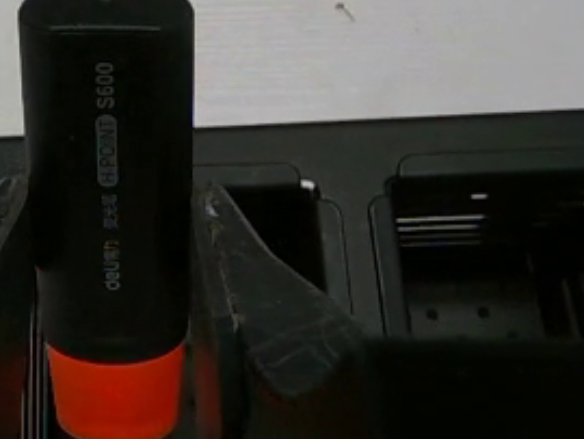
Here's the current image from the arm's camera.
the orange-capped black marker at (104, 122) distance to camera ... 122 millimeters
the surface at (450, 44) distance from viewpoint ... 359 millimeters
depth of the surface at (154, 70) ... 120 millimeters
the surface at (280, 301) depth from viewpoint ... 95 millimeters
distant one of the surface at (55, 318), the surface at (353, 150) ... the surface at (353, 150)
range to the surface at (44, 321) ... 144 millimeters
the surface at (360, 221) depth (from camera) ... 200 millimeters
